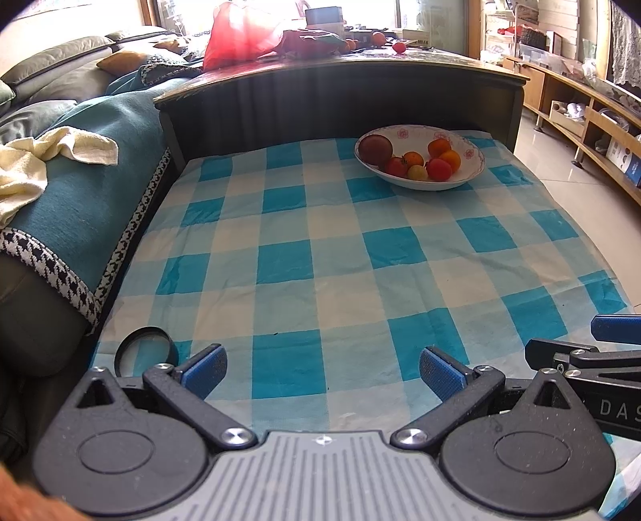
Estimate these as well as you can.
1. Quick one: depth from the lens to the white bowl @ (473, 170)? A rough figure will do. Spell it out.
thirteen inches
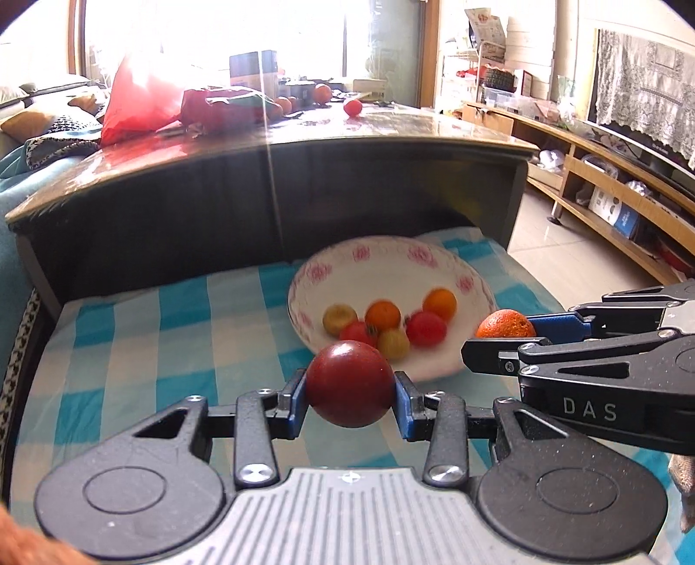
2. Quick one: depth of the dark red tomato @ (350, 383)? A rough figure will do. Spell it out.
five inches
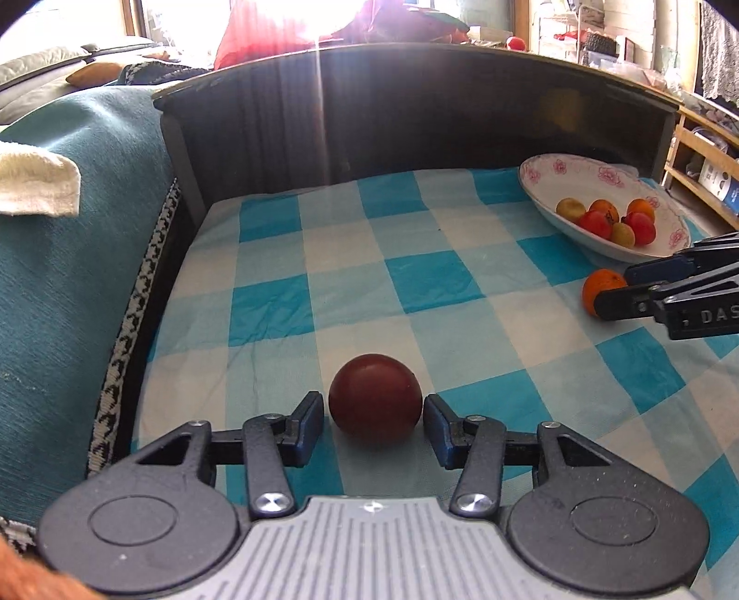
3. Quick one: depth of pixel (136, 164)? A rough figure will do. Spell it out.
eight inches
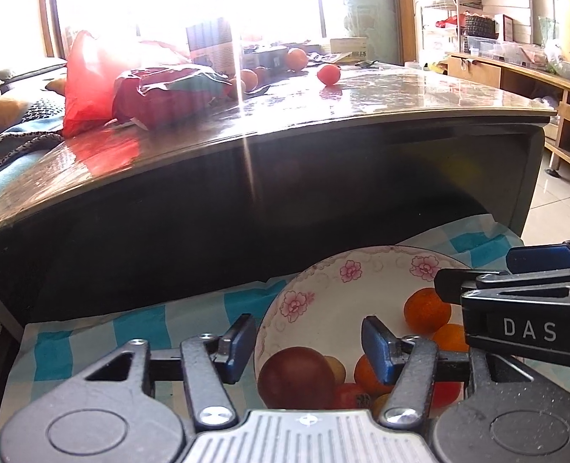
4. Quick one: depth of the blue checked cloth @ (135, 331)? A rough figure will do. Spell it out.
ten inches
